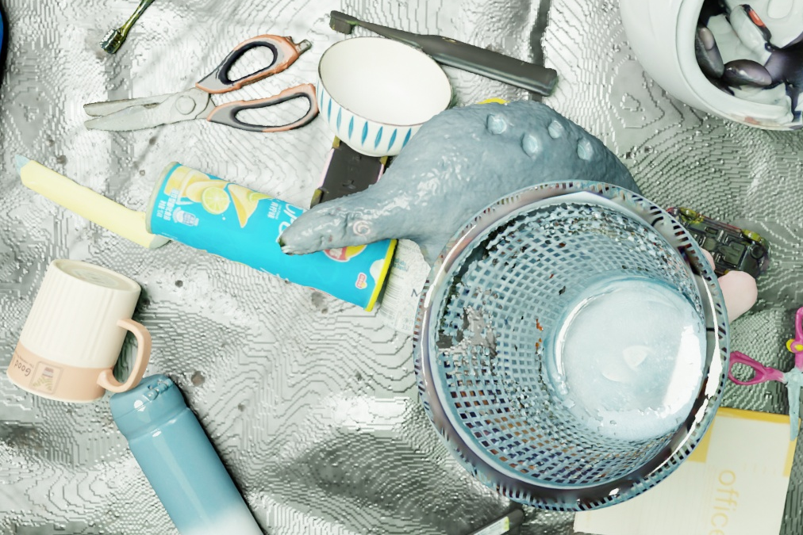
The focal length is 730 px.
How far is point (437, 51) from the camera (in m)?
0.651
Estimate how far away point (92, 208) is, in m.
0.662
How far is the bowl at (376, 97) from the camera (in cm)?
63.7
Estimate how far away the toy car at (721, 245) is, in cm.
68.6
